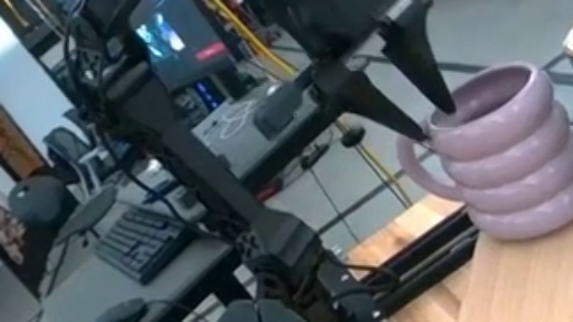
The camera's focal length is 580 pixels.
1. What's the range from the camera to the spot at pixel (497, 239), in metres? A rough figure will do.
That's 0.46 m.
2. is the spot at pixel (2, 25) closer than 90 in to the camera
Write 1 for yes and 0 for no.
0
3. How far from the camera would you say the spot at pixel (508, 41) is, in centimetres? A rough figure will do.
About 340 cm.
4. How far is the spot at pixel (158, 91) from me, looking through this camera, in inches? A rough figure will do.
Estimated at 24 in.
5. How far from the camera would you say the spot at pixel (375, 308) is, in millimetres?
It's roughly 678 mm from the lens.
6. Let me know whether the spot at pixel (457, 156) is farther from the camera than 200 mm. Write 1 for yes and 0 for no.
1
